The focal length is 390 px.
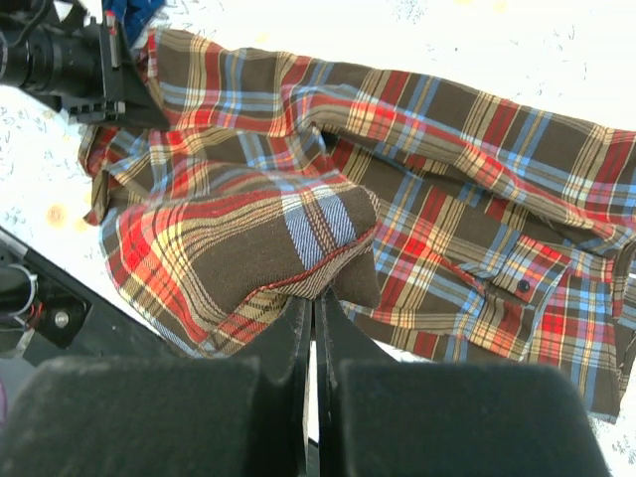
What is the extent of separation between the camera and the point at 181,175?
430 mm

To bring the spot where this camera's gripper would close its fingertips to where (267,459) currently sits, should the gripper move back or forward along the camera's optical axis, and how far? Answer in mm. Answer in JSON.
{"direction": "back", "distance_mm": 100}

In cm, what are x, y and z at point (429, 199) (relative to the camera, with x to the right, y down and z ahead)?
(11.8, -4.6, 41.3)

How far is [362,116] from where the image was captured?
377mm

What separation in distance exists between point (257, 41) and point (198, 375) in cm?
52.4

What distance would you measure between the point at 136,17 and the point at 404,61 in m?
0.35

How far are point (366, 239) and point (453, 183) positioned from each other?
1.058ft

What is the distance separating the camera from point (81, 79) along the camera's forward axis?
0.36 metres

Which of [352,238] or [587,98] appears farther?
[587,98]

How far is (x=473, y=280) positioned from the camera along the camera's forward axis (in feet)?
1.28

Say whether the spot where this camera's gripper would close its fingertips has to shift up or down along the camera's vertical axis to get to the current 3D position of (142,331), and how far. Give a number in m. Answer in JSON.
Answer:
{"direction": "down", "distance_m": 0.091}

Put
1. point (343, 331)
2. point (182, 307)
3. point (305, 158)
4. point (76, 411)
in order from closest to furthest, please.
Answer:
point (76, 411) → point (343, 331) → point (182, 307) → point (305, 158)

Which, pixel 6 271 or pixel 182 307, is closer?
pixel 182 307

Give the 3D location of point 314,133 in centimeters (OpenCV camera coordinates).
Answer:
(-0.4, -10.5, 37.5)

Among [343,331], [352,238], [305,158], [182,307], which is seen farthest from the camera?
[305,158]

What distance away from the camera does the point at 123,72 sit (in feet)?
1.26

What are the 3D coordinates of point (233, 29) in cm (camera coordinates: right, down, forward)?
(-10.8, -27.0, 49.0)

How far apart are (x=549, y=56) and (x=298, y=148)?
0.29 m

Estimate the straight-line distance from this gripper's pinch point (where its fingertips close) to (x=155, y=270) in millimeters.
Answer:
64

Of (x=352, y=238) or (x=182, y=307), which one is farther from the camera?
(x=182, y=307)

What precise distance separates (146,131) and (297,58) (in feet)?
0.66

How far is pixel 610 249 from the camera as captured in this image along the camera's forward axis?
371mm

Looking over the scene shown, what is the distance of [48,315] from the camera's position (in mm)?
504

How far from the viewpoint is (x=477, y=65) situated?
0.43 meters

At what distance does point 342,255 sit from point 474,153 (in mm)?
302

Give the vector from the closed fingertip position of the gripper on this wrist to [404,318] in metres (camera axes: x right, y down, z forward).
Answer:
(0.090, 0.058, 0.252)

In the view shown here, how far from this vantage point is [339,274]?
13.1 centimetres
